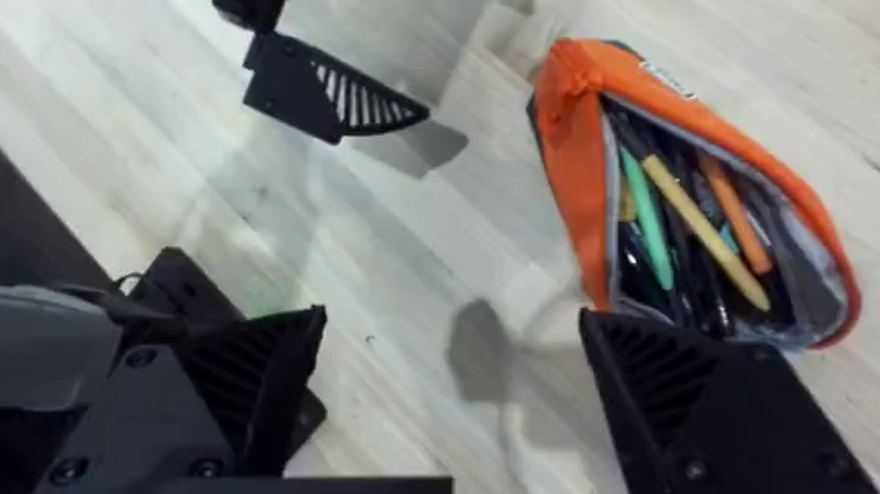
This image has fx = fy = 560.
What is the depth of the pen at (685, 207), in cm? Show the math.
Real size ≈ 14.3 cm
Opposite edges: (613, 118), (768, 309)
Size in the image = √((768 − 613)² + (309 − 118)²) = 246 px
Distance = focal length × real size ÷ size in the image = 560 × 14.3 ÷ 246 = 32.6 cm
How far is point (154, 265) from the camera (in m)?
0.488
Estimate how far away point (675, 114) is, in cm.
29.5
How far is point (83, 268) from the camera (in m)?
0.521
